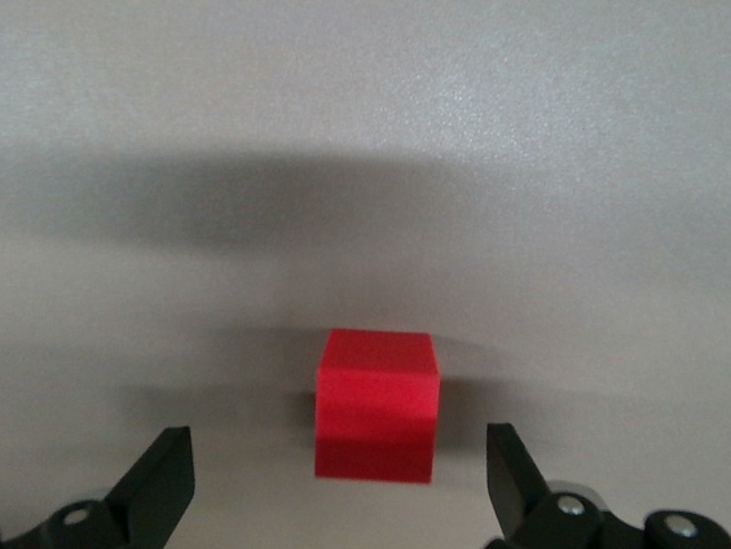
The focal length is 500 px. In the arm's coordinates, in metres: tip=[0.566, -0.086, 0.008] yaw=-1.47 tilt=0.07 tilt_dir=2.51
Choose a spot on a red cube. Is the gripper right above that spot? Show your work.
Red cube: pixel (377, 398)
Where the gripper would land: (340, 434)
Offset right in the picture ≈ 0.012 m
Offset up in the picture ≈ 0.023 m
Picture right, in the arm's axes = (cos(yaw), sin(yaw)) = (cos(-1.47), sin(-1.47)) = (0.101, -0.995)
Picture up, in the arm's axes = (-sin(yaw), cos(yaw)) = (0.995, 0.101)
Move = offset right * picture right + offset up * picture up = 0.012 * (0.101, -0.995) + 0.023 * (0.995, 0.101) = (0.024, -0.010) m
Goal = tip + move = (0.566, -0.086) + (0.024, -0.010) = (0.590, -0.096) m
Length of the move = sqrt(0.024^2 + (-0.010)^2) = 0.026 m
Lined up (within 0.02 m)? 0.026 >= 0.02, so no
